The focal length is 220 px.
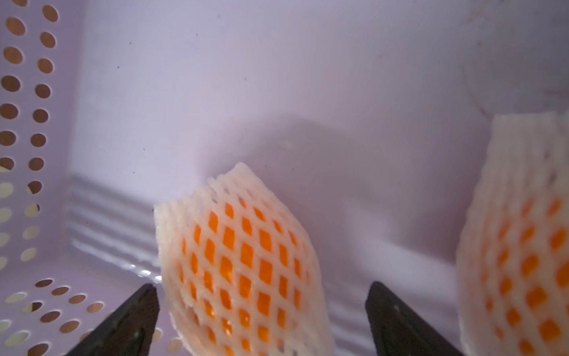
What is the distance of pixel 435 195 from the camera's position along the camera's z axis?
116mm

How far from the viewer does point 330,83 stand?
0.386 ft

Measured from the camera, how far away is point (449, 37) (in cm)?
10.9

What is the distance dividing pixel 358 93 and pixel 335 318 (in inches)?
4.53

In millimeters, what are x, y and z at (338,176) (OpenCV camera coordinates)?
(28, -1, 122)

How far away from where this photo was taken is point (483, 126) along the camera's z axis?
11.0 cm

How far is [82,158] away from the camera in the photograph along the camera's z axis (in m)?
0.143

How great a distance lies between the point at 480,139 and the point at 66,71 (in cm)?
23.8

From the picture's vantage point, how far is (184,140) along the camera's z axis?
13.0cm

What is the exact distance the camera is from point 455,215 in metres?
0.116

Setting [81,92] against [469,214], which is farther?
[81,92]

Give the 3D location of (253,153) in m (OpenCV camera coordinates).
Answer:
(-0.019, -0.013, 0.127)

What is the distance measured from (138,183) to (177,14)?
101 millimetres

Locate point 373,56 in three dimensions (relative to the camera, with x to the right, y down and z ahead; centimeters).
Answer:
(4.4, -5.7, 11.4)

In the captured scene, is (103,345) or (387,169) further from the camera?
(387,169)

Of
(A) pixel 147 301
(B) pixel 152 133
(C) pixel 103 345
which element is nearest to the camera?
(C) pixel 103 345

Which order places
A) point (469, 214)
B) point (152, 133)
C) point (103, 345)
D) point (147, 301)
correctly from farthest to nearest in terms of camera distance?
point (152, 133) > point (469, 214) > point (147, 301) > point (103, 345)

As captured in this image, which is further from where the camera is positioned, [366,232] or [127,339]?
[366,232]

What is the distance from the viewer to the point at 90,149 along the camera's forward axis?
14.2cm

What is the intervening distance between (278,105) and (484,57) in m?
0.095

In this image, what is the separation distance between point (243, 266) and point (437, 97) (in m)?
0.115

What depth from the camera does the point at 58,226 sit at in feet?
0.483

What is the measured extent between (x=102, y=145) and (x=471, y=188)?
0.215 meters
